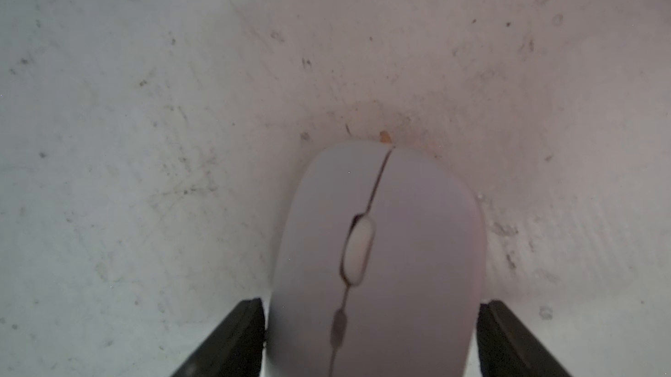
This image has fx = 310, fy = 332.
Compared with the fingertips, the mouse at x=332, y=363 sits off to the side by 1.1 centimeters left.
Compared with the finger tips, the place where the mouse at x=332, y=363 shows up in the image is lower.
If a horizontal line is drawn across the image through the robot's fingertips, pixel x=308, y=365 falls below it.
